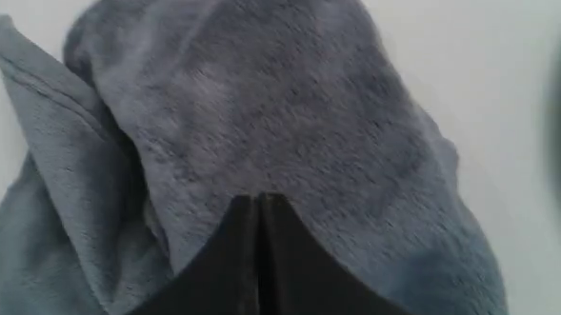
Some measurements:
Q: The towel at (202, 89) is on the left or the right of the end effector? Format: JSON
A: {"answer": "left"}
Q: How far away does the towel at (202, 89) sit from the point where this was shot (mm)? Format: JSON
A: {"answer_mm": 184}
